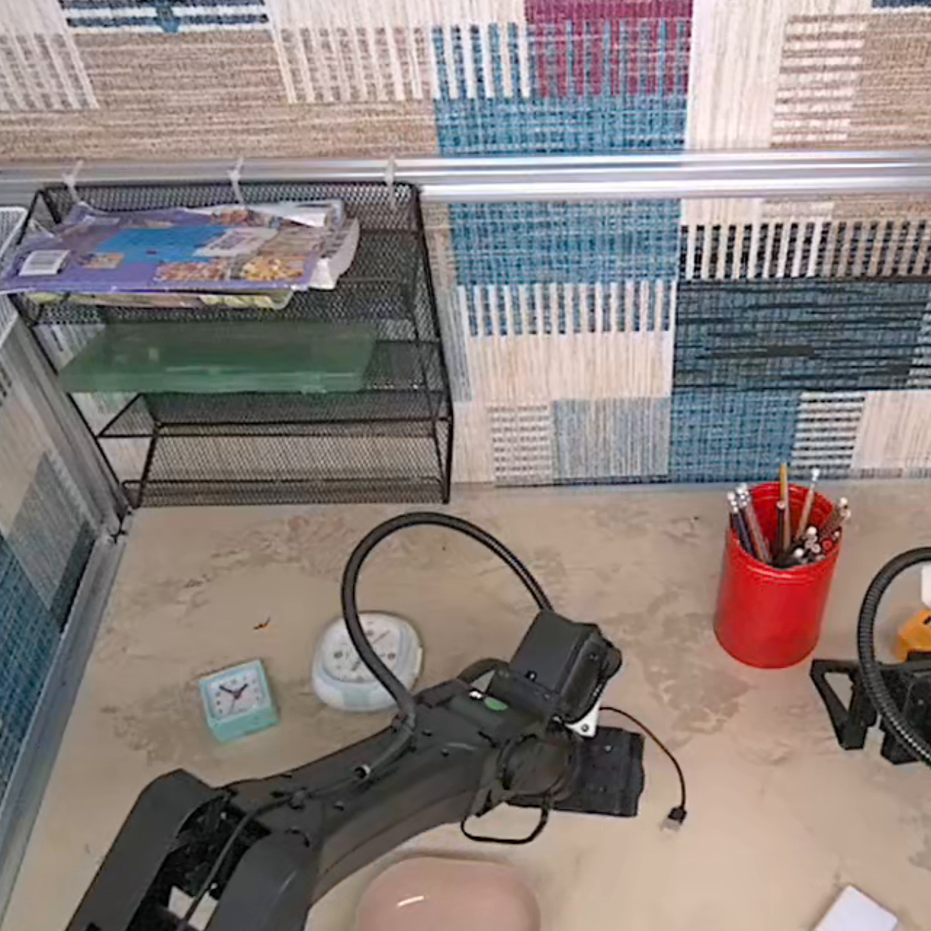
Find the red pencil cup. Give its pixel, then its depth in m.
(769, 625), 1.037 m
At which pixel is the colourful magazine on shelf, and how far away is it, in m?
(188, 249), 0.843 m
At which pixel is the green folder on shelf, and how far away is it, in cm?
(118, 356), 101.3 cm
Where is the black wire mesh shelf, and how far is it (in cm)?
(342, 385), 96.2 cm
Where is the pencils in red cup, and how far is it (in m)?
(783, 535), 1.036 m
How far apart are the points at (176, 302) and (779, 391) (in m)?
0.628
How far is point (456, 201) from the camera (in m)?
1.002
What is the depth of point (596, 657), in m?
0.770
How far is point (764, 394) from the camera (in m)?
1.184
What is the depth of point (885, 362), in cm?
115.7
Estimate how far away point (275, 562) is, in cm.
118.1
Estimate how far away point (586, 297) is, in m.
1.084
